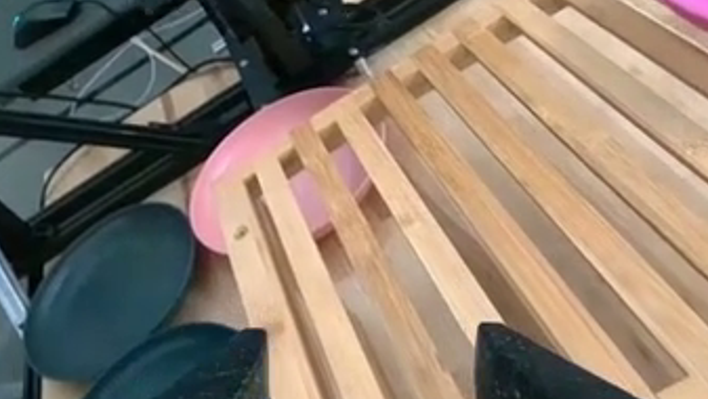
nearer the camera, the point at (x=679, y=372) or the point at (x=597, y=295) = point at (x=679, y=372)
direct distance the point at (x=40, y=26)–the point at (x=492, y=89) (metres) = 0.866
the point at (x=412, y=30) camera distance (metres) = 0.718
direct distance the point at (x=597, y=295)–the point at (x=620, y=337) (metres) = 0.024
